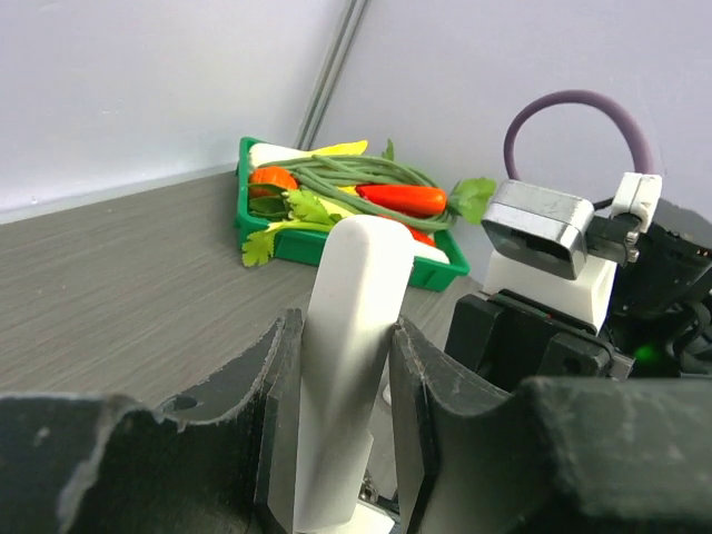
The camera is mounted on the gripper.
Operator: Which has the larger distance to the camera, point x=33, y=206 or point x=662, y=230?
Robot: point x=33, y=206
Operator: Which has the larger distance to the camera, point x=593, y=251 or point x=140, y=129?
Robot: point x=140, y=129
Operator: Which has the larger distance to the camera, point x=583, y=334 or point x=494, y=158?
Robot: point x=494, y=158
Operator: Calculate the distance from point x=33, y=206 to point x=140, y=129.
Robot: about 16.6 cm
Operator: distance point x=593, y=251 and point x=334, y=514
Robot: about 15.0 cm
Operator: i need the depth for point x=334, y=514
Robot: about 14.4 cm
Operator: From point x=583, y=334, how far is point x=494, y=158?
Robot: about 63.4 cm
